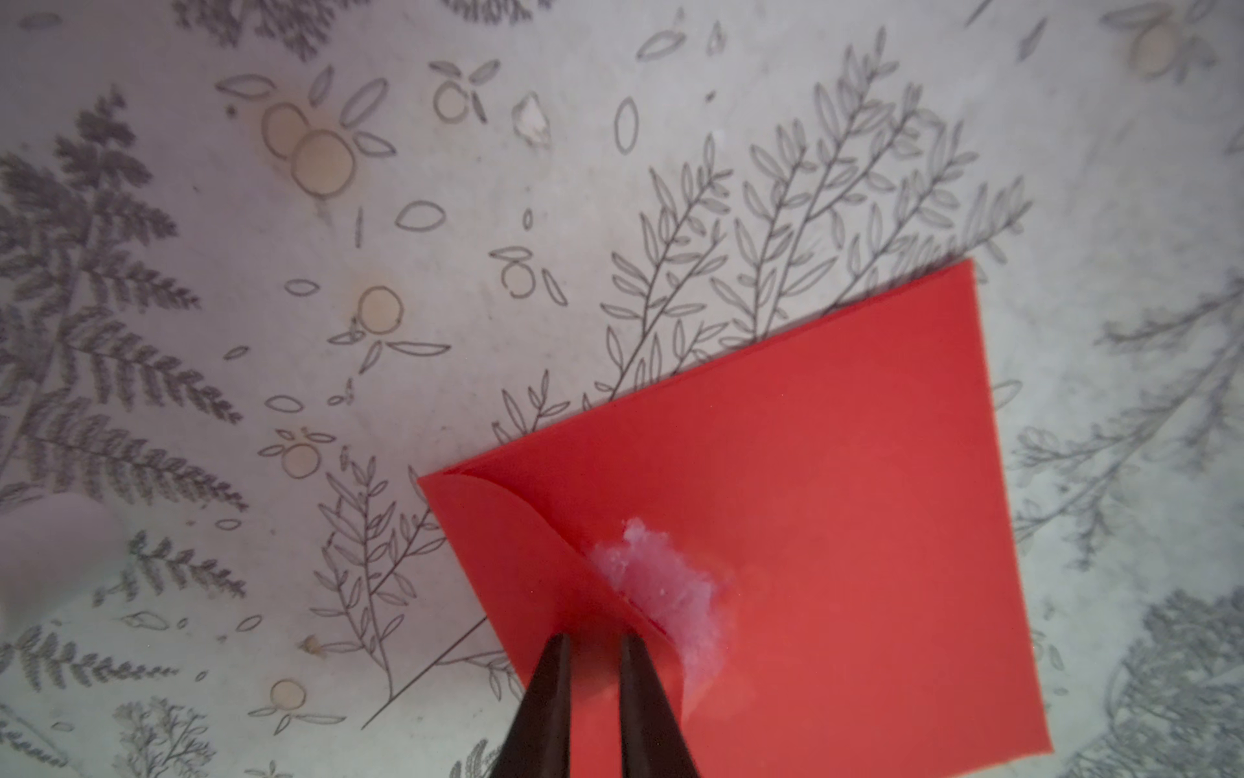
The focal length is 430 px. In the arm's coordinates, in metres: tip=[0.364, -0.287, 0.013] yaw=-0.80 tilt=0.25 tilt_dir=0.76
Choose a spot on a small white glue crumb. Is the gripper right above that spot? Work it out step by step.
Small white glue crumb: pixel (532, 124)
Going straight down, the gripper lands at: (607, 650)
Error right in the picture ≈ -0.013 m
Error up in the picture ≈ 0.096 m
Picture right, in the arm's axes = (cos(yaw), sin(yaw)) = (cos(-0.80), sin(-0.80)) = (0.697, -0.717)
Picture up, in the arm's axes = (-sin(yaw), cos(yaw)) = (0.717, 0.697)
Move = error right · picture right + error up · picture up = -0.013 · (0.697, -0.717) + 0.096 · (0.717, 0.697) = (0.060, 0.076) m
Goal = tip + move = (0.364, -0.287) + (0.060, 0.076) = (0.424, -0.211) m
Distance to move = √(0.060² + 0.076²) = 0.097 m
Lined up (within 0.02 m)? 0.097 ≥ 0.02, so no
